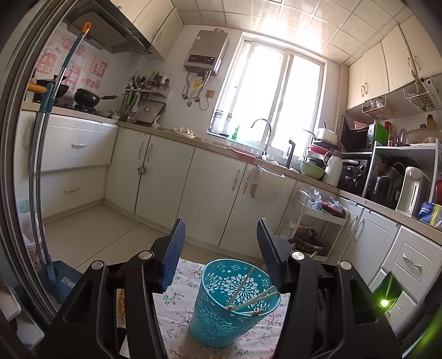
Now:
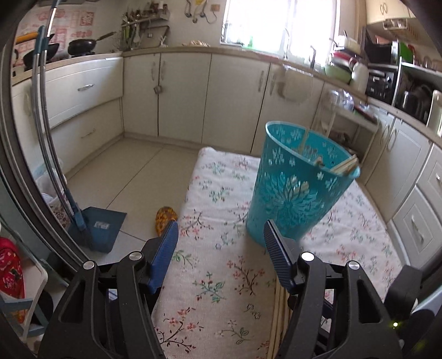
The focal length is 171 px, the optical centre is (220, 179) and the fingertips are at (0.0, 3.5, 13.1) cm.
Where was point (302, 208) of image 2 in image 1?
[223, 328]
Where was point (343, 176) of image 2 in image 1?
[252, 315]
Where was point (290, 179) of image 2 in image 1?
[212, 312]
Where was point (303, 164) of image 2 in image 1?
[220, 307]
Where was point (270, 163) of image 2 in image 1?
[201, 297]
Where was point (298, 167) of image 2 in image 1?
[217, 307]
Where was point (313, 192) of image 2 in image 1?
[229, 321]
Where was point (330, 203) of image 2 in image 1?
[248, 326]
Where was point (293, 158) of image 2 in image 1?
[213, 302]
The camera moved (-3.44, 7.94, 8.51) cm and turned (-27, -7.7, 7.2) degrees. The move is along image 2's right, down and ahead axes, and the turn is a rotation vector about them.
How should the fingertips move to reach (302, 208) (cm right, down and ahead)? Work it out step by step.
In image 1: (223, 328)
Lens distortion: too large to triangulate
Estimated depth ≈ 16.9 cm
Right of the camera ≈ 9.0 cm
Down from the camera ≈ 3.1 cm
Offset = (right, down, depth) − fingertips = (9.0, 3.1, 16.9) − (0.0, 3.5, 13.1) = (9.0, -0.4, 3.8) cm
Between the fingers? no
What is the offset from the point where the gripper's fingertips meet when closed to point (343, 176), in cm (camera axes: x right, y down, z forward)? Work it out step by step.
In image 1: (252, 315)
Lens distortion: too large to triangulate
Estimated depth ≈ 13.2 cm
Right of the camera ≈ 11.9 cm
Down from the camera ≈ -0.3 cm
Offset = (right, down, depth) − fingertips = (11.9, -0.3, 13.2) − (0.0, 3.5, 13.1) = (11.9, -3.8, 0.1) cm
Between the fingers? no
